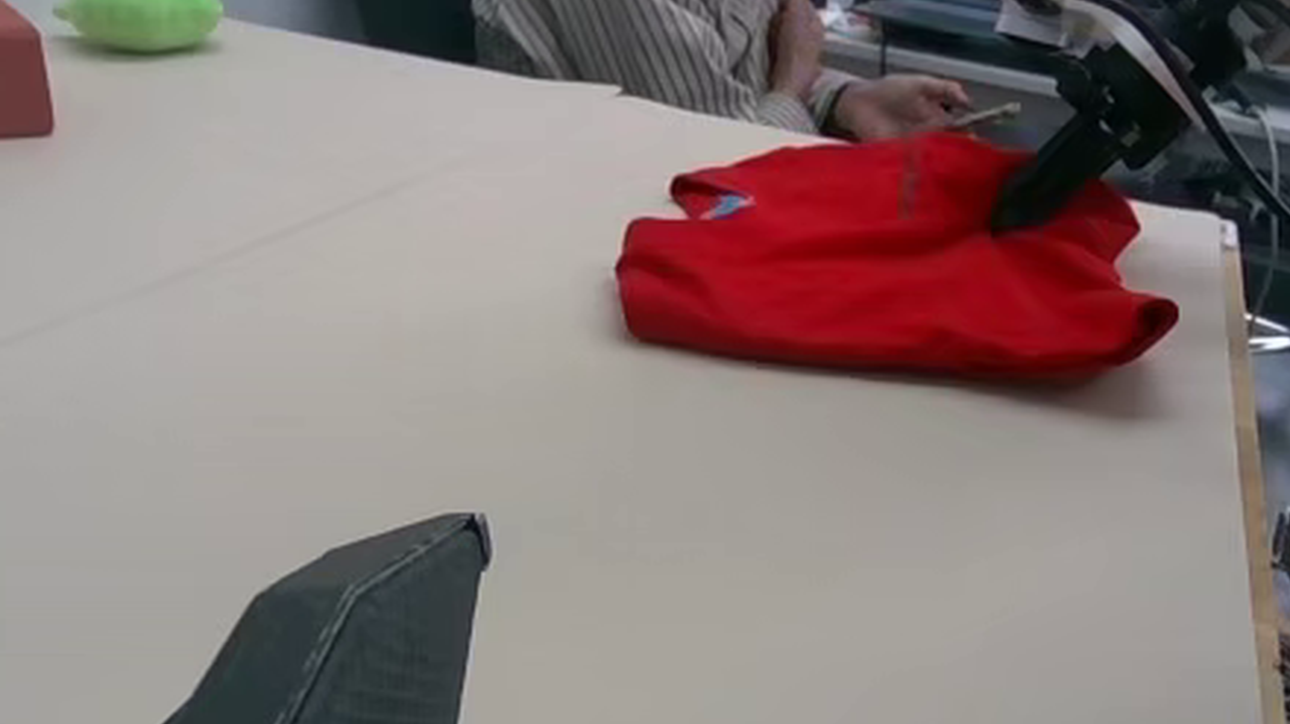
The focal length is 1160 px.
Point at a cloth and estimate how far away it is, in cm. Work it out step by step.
Location: (819, 256)
Endpoints: (628, 232), (1116, 266)
Span in pixels = √((1116 - 628)² + (266 - 232)²) = 489 px
Real span ≈ 20.2 cm
Depth = focal length · real span / span in pixels = 1160 · 20.2 / 489 = 47.9 cm
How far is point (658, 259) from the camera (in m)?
0.442
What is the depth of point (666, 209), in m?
0.589
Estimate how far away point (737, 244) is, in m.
0.489
